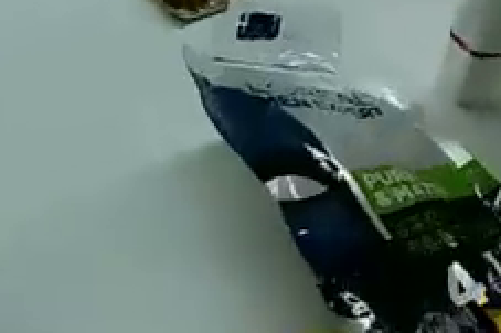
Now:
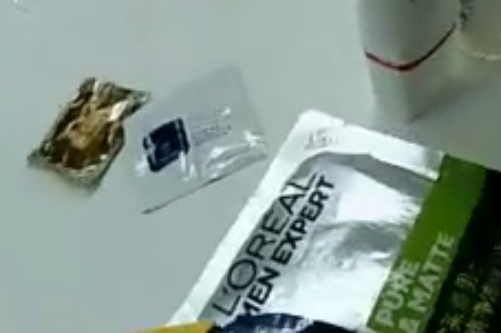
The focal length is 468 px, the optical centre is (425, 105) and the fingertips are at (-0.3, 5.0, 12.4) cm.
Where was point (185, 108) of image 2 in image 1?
[287, 13]
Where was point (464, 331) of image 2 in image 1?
[418, 237]
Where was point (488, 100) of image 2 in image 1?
out of view
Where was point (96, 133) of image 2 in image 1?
out of view
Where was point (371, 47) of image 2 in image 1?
[458, 28]
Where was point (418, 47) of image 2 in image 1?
[492, 45]
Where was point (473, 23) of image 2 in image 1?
out of view
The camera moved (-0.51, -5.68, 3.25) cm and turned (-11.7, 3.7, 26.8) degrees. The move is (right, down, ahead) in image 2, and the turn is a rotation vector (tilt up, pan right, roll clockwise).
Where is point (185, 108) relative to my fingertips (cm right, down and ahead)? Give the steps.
Same point in image 1: (287, 13)
Lens distortion: large, but it has little effect on this depth
Without the rotation = (287, 13) rotated by (11.7, -3.7, -26.8) degrees = (195, -5)
Disparity in y = -5 − 108 = -113 px
Pixels from centre = -5 − 105 = -110 px
Depth = (focal length × move down − pixels from centre × move ahead) ÷ disparity = (468 × (-5.68) − (-110) × 3.25) ÷ (-113) = (-2658.24 − (-357.5)) ÷ (-113) = -2300.74 ÷ (-113) = 20.4 cm
Right of the camera ≈ -11.6 cm
Down from the camera ≈ 0.1 cm
Offset = (right, down, depth) − fingertips = (-11.6, 0.1, 20.4) − (-0.3, 5.0, 12.4) = (-11.3, -4.9, 8.0) cm
Between the fingers? no
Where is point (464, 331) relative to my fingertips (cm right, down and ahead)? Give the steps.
Same point in image 1: (418, 237)
Lens distortion: too large to triangulate
Estimated depth ≈ 13.6 cm
Right of the camera ≈ 1.2 cm
Down from the camera ≈ 7.2 cm
Offset = (right, down, depth) − fingertips = (1.2, 7.2, 13.6) − (-0.3, 5.0, 12.4) = (1.5, 2.2, 1.2) cm
Between the fingers? no
